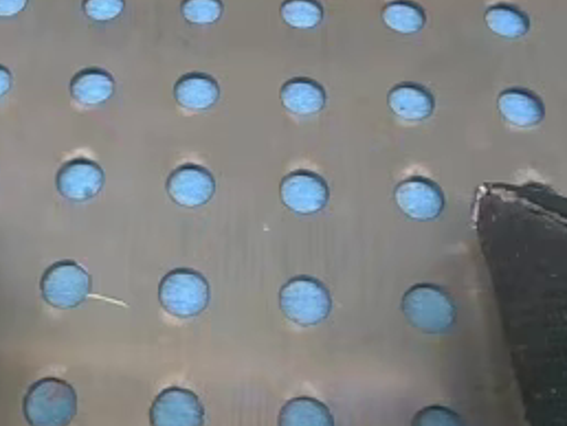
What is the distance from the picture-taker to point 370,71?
0.446 ft

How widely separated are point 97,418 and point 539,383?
0.050 m

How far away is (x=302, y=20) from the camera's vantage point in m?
0.139

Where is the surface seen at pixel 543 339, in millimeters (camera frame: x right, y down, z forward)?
(25, 12, 95)

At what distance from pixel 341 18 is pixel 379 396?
0.059 metres

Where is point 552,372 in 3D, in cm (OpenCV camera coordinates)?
(2.6, 1.5, 9.4)

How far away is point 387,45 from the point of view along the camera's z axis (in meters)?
0.139

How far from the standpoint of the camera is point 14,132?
124mm

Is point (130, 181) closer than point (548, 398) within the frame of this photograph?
No

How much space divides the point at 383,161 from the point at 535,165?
0.070 feet

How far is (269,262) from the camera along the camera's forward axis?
0.120 meters

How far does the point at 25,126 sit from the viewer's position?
0.125 m

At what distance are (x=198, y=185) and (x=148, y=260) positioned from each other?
0.013m

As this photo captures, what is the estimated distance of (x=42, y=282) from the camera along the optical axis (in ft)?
0.376

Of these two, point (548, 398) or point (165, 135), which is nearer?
point (548, 398)

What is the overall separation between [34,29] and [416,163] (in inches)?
2.42

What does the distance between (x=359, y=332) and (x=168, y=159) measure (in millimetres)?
35

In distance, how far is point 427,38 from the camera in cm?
14.0

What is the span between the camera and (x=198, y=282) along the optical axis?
0.117 metres

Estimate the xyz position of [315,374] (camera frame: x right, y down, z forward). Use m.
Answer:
(0.003, 0.020, 0.114)
